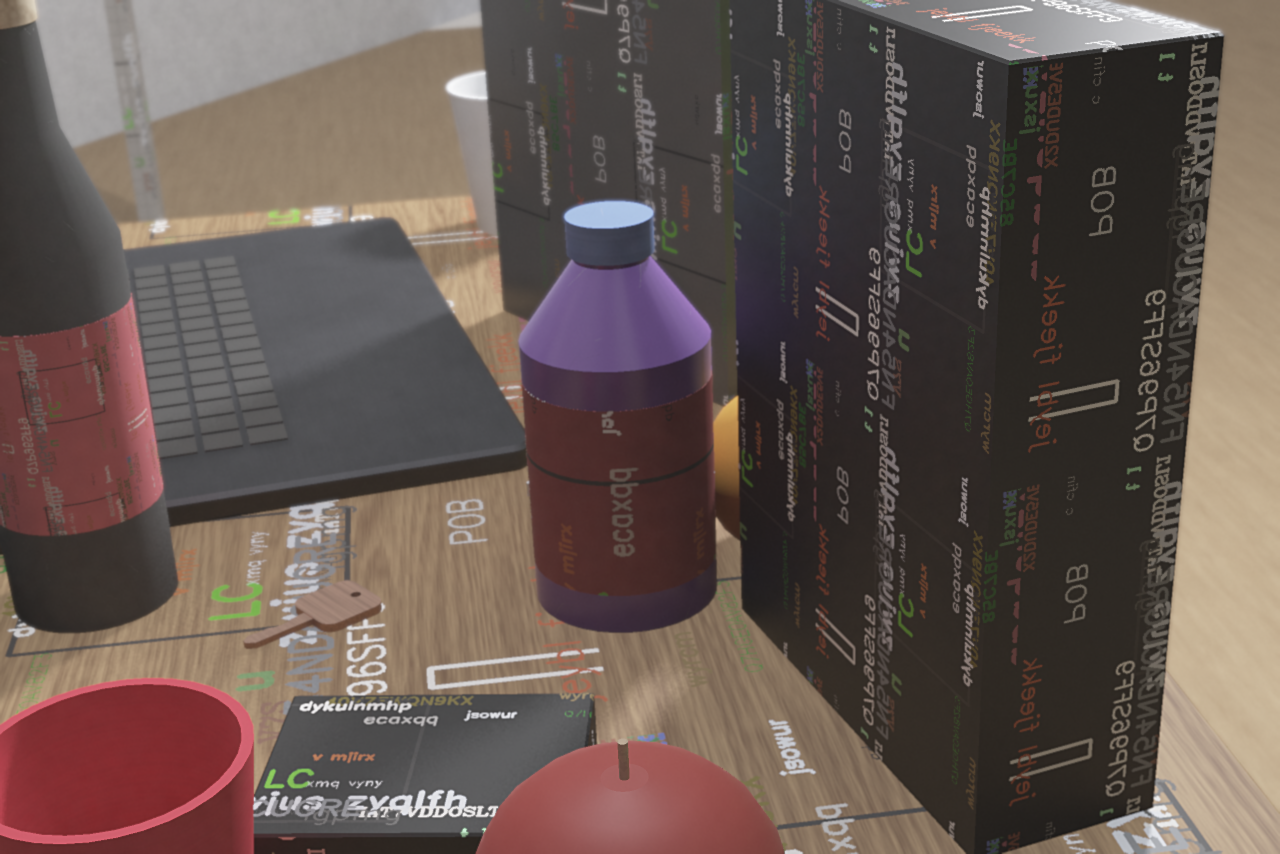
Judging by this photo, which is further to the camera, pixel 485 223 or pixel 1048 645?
pixel 485 223

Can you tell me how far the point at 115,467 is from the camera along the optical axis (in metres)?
0.631

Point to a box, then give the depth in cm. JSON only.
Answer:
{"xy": [407, 768], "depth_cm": 51.2}

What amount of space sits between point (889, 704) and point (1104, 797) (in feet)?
0.221

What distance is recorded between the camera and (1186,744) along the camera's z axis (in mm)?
556

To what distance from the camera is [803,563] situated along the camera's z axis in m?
0.582

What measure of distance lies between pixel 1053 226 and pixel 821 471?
14.2 centimetres

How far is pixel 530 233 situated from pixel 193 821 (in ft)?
1.703

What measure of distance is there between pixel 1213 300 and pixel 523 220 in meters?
2.235

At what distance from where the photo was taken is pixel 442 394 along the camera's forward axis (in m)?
0.806

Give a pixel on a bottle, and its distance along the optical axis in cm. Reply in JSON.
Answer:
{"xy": [619, 433], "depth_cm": 60.0}

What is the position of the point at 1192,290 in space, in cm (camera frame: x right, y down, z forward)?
(14.2, -3.5, 45.9)

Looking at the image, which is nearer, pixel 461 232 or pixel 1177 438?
pixel 1177 438

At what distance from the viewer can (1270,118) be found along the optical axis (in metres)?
3.901

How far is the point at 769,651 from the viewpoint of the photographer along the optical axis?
2.023 ft

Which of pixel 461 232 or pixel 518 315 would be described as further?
pixel 461 232

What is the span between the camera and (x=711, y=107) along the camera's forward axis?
0.756 meters

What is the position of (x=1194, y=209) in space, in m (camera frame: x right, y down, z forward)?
(0.139, -0.055, 0.450)

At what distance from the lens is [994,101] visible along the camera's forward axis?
1.388 ft
